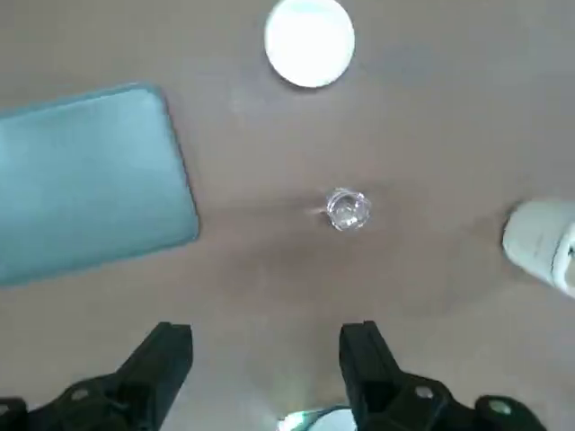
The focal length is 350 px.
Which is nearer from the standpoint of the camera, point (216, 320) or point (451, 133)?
point (451, 133)

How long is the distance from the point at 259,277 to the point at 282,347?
143mm

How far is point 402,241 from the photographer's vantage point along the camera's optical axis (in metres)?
0.599

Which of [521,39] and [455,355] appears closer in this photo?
[521,39]

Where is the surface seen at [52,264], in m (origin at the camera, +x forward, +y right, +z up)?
(0.548, -0.378, -0.072)

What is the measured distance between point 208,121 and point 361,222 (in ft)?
0.957

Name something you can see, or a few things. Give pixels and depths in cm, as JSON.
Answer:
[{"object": "worktop", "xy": [404, 118], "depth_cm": 55.0}, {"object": "white bowl", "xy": [311, 40], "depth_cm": 48.2}, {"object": "measuring cup", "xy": [347, 210], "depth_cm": 57.7}, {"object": "grey tray", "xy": [89, 180], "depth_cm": 52.2}, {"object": "cream container", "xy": [544, 245], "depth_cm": 51.1}]

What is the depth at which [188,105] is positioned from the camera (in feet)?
1.690

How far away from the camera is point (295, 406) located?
66.0cm

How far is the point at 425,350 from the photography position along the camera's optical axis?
657 millimetres

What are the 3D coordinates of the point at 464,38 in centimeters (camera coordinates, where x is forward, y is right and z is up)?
(52.9, 26.8, 27.9)

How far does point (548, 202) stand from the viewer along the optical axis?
0.557 metres

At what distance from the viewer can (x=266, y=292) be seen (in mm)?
598

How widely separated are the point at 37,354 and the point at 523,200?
87.8cm

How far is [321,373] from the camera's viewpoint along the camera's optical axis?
2.124ft

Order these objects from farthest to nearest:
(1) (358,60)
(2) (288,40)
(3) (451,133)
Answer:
(3) (451,133), (1) (358,60), (2) (288,40)

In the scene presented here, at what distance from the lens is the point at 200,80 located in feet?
1.669

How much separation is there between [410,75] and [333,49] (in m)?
0.136
